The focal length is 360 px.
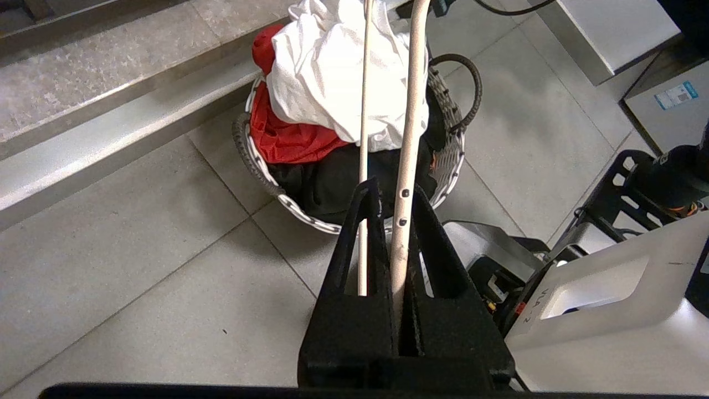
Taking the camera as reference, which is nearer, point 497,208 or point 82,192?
point 82,192

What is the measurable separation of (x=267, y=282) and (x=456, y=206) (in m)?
0.554

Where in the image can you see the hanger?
[409, 138]

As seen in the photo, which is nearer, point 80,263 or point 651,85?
point 80,263

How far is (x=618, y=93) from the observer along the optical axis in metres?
1.432

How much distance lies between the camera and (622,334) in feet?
1.246

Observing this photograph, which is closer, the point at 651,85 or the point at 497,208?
the point at 497,208

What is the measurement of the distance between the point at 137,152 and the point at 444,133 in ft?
2.024

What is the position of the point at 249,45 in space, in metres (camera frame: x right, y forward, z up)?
(-0.189, 0.647, 0.286)

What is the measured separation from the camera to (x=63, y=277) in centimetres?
67.1

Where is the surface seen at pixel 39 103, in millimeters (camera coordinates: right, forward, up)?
(-425, 483, 135)

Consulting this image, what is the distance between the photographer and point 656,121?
1.328m

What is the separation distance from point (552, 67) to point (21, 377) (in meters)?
1.691

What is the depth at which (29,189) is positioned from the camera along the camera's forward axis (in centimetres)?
62.0

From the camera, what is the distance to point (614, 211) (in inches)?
27.28

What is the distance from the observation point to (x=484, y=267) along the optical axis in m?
0.715

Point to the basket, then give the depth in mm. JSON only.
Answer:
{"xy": [266, 177], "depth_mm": 512}

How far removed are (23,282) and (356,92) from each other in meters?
0.692

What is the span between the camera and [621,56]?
4.200ft
